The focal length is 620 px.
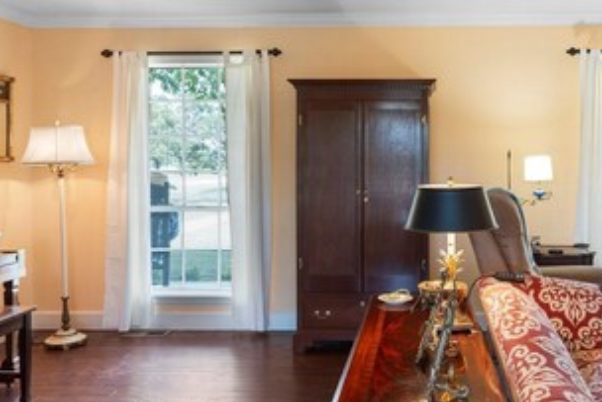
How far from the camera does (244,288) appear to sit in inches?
206

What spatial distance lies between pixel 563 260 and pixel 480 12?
206 centimetres

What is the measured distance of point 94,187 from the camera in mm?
5566

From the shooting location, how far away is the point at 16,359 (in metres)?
4.66

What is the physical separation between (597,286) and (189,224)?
11.3 feet

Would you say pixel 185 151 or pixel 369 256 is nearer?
pixel 369 256

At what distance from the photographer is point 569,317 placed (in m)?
2.88

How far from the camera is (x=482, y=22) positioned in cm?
482

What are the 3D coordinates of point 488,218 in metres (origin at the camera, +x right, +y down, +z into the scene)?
(0.71, 0.07, 2.27)

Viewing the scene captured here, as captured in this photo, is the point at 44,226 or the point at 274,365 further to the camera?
the point at 44,226

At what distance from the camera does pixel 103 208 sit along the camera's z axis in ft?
18.2

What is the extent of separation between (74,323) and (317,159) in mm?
2553

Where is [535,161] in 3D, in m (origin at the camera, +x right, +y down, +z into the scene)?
(1.77, -0.30, 4.46)

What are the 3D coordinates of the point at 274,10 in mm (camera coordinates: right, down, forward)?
(-192, -1519, 5017)

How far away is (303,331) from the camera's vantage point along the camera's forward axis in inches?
185

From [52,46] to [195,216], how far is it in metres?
1.82

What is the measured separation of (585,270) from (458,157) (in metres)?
1.63

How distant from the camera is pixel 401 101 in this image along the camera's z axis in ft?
14.8

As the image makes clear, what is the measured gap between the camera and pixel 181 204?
5536 mm

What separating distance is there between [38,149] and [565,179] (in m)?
4.05
